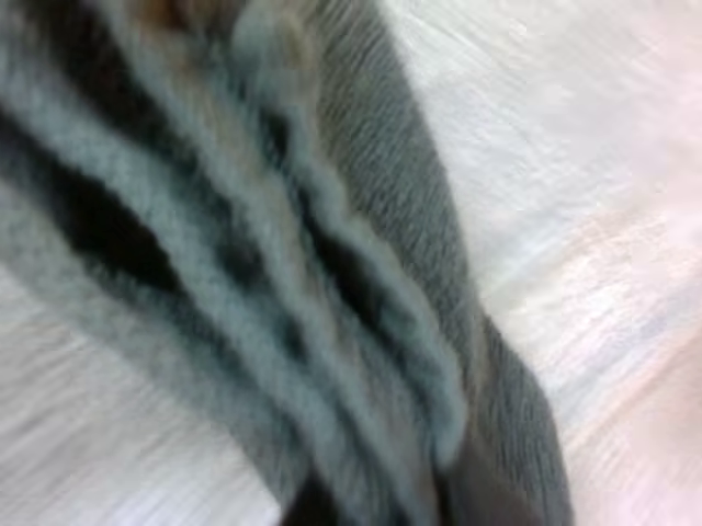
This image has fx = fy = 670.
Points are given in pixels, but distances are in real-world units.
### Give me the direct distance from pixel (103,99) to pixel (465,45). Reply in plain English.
Going straight from pixel (103,99) to pixel (465,45) covers 131 mm.

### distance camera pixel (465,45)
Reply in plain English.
In camera coordinates, pixel (465,45) has a depth of 206 mm.

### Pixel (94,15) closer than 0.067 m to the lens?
No.

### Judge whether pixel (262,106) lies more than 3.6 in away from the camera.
Yes.

